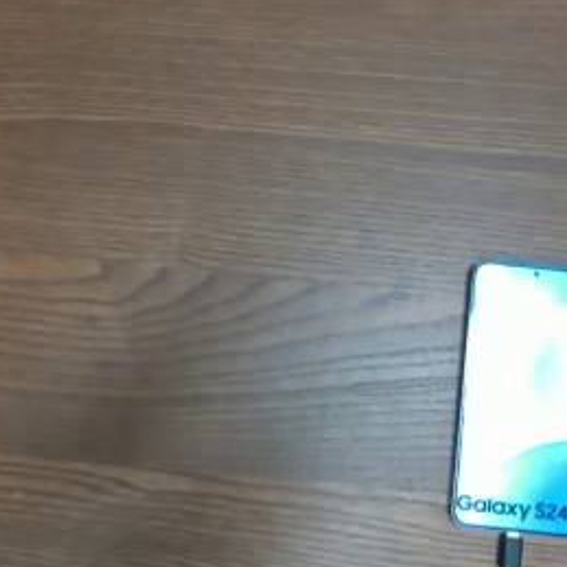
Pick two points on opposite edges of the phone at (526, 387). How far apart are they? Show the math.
Physical size ≈ 15.6 cm
Opposite edges: (515, 530), (537, 266)
Size in pixels = √((537 - 515)² + (530 - 266)²) = 265 px
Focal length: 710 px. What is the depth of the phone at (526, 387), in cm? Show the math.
Distance = focal length × physical size / size in pixels = 710 × 15.6 / 265 = 41.8 cm
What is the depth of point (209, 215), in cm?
43.7
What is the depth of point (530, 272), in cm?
42.3
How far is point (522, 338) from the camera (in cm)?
42.1
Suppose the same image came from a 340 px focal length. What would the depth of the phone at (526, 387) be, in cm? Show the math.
Distance = focal length × physical size / size in pixels = 340 × 15.6 / 265 = 20.0 cm
